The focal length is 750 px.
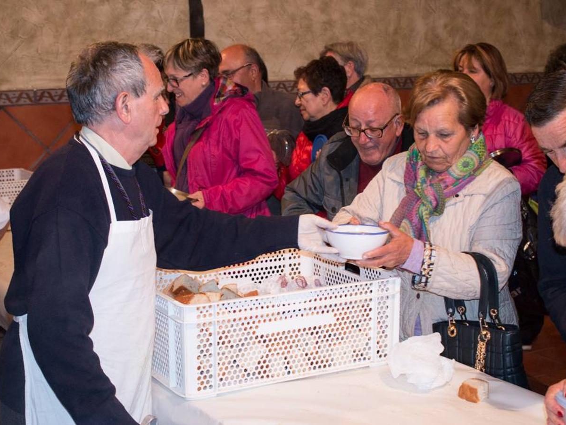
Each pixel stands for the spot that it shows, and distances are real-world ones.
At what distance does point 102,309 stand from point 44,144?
4.26 metres

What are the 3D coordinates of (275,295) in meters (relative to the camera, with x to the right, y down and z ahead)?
(-0.02, 0.20, 1.83)

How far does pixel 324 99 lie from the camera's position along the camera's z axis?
3.97 meters

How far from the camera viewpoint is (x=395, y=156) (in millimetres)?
2684

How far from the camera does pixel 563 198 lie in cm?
169

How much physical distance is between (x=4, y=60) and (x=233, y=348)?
13.9ft

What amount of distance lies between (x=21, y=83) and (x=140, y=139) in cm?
405

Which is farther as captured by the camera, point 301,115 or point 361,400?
point 301,115

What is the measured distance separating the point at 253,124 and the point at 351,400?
70.5 inches

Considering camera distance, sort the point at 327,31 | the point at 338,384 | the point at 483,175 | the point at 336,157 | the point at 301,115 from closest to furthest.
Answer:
the point at 338,384, the point at 483,175, the point at 336,157, the point at 301,115, the point at 327,31

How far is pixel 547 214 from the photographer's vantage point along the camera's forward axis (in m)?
2.30

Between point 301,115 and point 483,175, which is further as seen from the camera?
point 301,115

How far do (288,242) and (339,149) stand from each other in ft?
3.39

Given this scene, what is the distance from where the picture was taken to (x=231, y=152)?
3.42m

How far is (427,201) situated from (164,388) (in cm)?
102

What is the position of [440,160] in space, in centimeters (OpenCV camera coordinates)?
(51, -17, 245)

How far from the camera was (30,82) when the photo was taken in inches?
216

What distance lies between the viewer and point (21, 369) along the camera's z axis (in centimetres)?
178

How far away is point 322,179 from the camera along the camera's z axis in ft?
10.4

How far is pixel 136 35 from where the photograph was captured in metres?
5.63

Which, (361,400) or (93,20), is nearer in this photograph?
(361,400)

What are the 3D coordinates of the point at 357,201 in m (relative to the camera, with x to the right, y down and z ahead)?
(0.27, -0.04, 2.70)

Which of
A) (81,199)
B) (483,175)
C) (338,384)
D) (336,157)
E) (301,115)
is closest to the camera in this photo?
(81,199)
